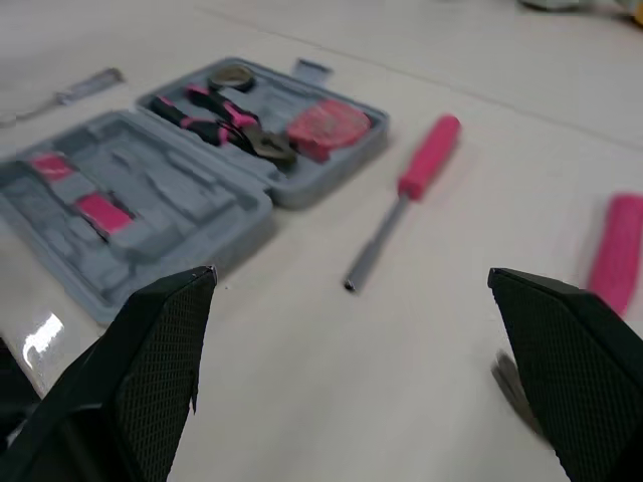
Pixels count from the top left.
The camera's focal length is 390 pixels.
depth from camera for pixel (119,119)

335 millimeters

depth from camera for pixel (205,86)

377 millimeters

depth from camera for pixel (139,240)

241 millimeters

depth from camera for pixel (127,342)

64 millimeters

depth from camera for pixel (518,358)

89 millimeters

depth from camera for pixel (341,191)

273 millimeters

the depth at pixel (325,158)?

288 millimeters

